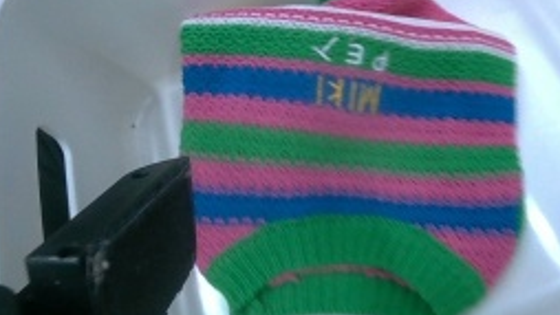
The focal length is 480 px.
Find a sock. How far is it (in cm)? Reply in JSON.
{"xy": [351, 179], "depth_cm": 22.6}
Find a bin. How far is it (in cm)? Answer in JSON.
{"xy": [71, 31], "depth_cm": 21.4}
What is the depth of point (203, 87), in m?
0.222
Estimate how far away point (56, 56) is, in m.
0.209
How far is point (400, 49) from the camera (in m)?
0.227
